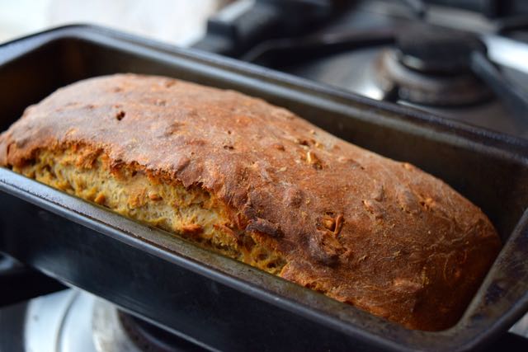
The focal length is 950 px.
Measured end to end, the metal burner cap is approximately 67 mm.
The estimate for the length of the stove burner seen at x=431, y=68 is 87 mm.
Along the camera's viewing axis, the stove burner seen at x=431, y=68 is 713 mm out.
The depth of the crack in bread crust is 513 mm.
